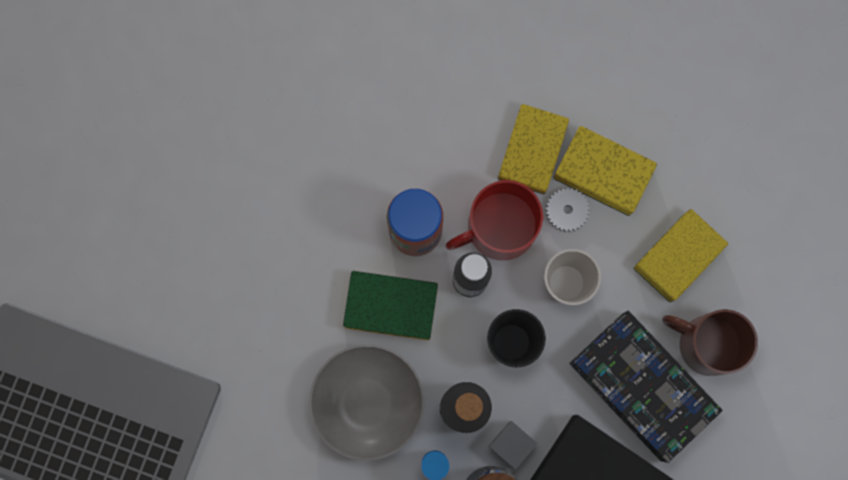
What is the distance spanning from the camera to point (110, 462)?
1.701 meters

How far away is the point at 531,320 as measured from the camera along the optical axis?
5.456 ft

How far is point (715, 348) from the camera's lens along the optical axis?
1729 millimetres

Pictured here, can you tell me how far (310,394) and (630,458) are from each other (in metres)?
0.402

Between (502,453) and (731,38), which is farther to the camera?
(731,38)

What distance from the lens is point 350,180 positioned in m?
1.761

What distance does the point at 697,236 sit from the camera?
171.4 cm

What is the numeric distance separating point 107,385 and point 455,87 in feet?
1.934

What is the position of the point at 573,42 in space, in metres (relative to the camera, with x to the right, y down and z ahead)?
(0.197, -0.261, 1.785)

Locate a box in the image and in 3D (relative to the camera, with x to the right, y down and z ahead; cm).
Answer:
(646, 387), at (27.4, 18.2, 166.9)

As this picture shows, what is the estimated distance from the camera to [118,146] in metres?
1.766

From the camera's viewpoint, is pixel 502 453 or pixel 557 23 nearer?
pixel 502 453

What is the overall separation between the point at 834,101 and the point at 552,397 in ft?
1.765

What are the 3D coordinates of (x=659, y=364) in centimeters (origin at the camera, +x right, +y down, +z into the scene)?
(29.1, 15.4, 167.2)

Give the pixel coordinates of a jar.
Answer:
(415, 221)

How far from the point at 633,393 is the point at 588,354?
2.86 inches

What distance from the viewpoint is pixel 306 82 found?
1778mm

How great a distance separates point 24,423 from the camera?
1706mm
